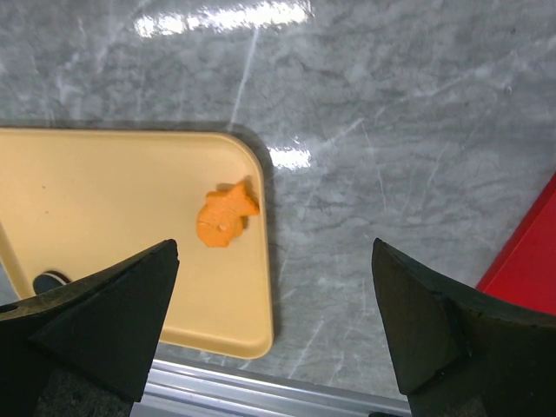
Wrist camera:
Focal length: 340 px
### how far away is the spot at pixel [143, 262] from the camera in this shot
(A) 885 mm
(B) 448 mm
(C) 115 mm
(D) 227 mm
C

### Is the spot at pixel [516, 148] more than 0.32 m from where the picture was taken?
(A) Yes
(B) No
B

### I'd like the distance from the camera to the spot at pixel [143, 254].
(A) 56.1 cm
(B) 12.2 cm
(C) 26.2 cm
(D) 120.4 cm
B

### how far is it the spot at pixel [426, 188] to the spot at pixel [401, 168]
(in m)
0.022 m

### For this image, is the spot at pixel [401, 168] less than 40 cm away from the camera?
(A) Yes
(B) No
A

